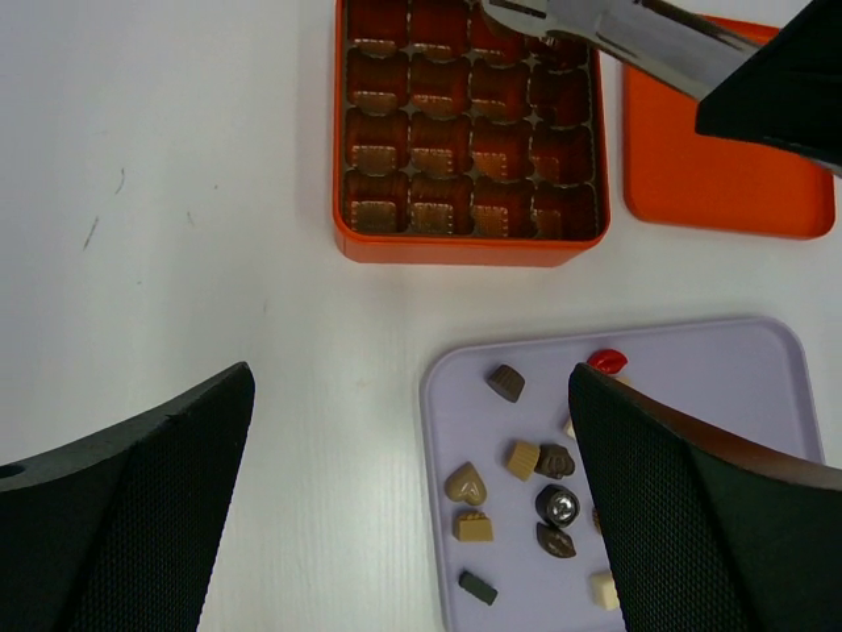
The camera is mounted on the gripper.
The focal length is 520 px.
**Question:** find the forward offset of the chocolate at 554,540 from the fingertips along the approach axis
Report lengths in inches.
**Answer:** About 1.1 inches, forward only.

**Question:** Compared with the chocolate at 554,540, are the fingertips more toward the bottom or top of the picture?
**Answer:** The fingertips are nearer the top of the picture than the chocolate at 554,540.

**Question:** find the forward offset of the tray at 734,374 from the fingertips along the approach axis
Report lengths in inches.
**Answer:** About 5.6 inches, forward only.

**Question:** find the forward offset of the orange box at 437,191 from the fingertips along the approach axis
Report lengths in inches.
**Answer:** About 9.1 inches, forward only.

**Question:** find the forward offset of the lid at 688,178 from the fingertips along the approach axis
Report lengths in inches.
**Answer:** About 10.8 inches, forward only.

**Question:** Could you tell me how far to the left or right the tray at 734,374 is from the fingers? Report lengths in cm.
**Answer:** Looks like 25.2 centimetres to the right.

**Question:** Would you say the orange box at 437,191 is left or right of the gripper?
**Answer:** right

